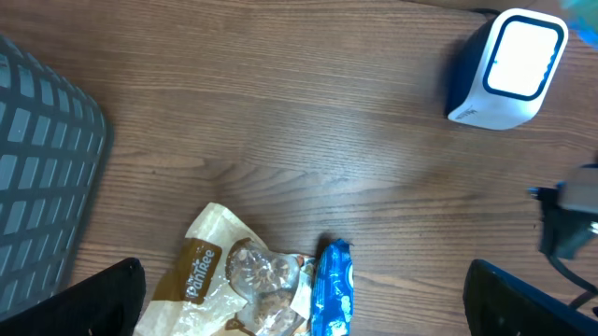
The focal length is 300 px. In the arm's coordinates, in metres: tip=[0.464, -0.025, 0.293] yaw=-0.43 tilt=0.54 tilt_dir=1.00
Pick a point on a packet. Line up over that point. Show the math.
Packet: at (234, 292)
Going straight down, the gripper lands at: (280, 212)
Error right in the image ≈ -0.053 m
Error up in the image ≈ -0.089 m
Image right, in the arm's axes = (cos(yaw), sin(yaw)) = (cos(-0.43), sin(-0.43)) = (0.909, -0.417)
Image up, in the arm's axes = (-sin(yaw), cos(yaw)) = (0.417, 0.909)
Move = error right × image right + error up × image up = -0.053 × (0.909, -0.417) + (-0.089) × (0.417, 0.909) = (-0.085, -0.059) m
New position = tip + move = (0.464, -0.025) + (-0.085, -0.059) = (0.379, -0.084) m
Distance to move = √((-0.085)² + (-0.059)²) = 0.103 m
Lined up before moving (within 0.02 m)? 0.103 ≥ 0.02, so no
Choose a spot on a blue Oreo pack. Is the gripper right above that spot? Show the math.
Blue Oreo pack: at (333, 286)
Going straight down, the gripper lands at: (280, 212)
Error right in the image ≈ 0.062 m
Error up in the image ≈ -0.082 m
Image right, in the arm's axes = (cos(yaw), sin(yaw)) = (cos(-0.43), sin(-0.43)) = (0.909, -0.417)
Image up, in the arm's axes = (-sin(yaw), cos(yaw)) = (0.417, 0.909)
Move = error right × image right + error up × image up = 0.062 × (0.909, -0.417) + (-0.082) × (0.417, 0.909) = (0.022, -0.100) m
New position = tip + move = (0.464, -0.025) + (0.022, -0.100) = (0.486, -0.125) m
Distance to move = √(0.022² + (-0.100)²) = 0.102 m
Lined up (within 0.02 m)? 0.102 ≥ 0.02, so no
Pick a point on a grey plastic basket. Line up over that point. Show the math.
Grey plastic basket: at (54, 127)
Going straight down, the gripper lands at: (280, 212)
Error right in the image ≈ -0.204 m
Error up in the image ≈ 0.082 m
Image right, in the arm's axes = (cos(yaw), sin(yaw)) = (cos(-0.43), sin(-0.43)) = (0.909, -0.417)
Image up, in the arm's axes = (-sin(yaw), cos(yaw)) = (0.417, 0.909)
Move = error right × image right + error up × image up = -0.204 × (0.909, -0.417) + 0.082 × (0.417, 0.909) = (-0.151, 0.160) m
New position = tip + move = (0.464, -0.025) + (-0.151, 0.160) = (0.313, 0.135) m
Distance to move = √((-0.151)² + 0.160²) = 0.220 m
Lined up before moving (within 0.02 m)? 0.220 ≥ 0.02, so no
